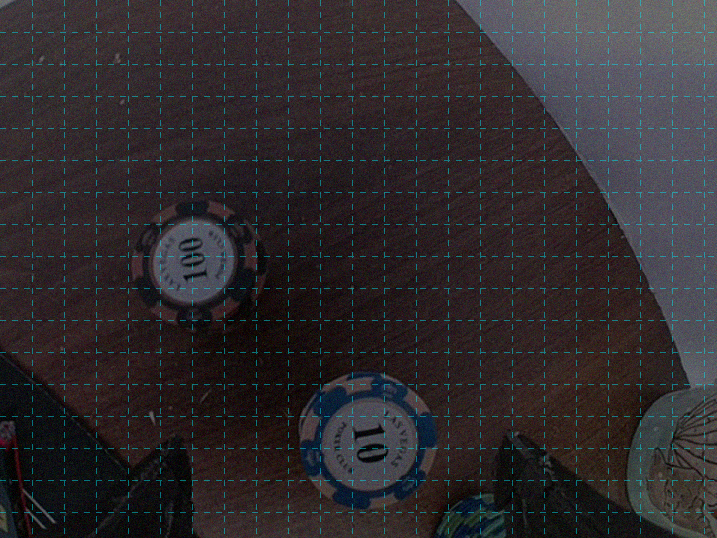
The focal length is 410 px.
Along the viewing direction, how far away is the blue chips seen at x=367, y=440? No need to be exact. Roughly 4 inches
